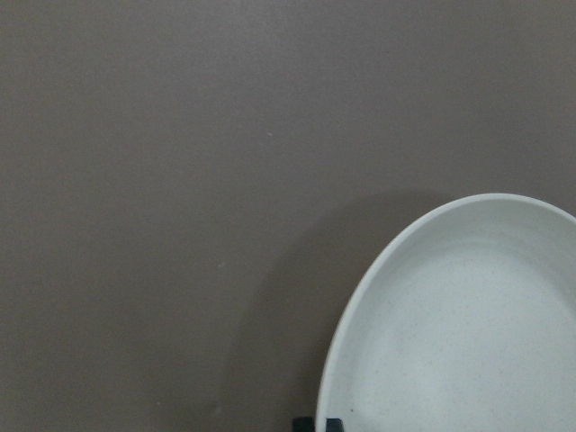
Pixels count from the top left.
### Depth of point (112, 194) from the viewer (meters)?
about 0.158 meters

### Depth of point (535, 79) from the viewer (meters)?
about 0.252 meters

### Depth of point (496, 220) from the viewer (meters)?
about 0.197 meters

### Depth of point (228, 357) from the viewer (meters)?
about 0.164 meters

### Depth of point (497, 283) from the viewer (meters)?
about 0.204 meters

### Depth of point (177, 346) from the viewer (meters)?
about 0.158 meters

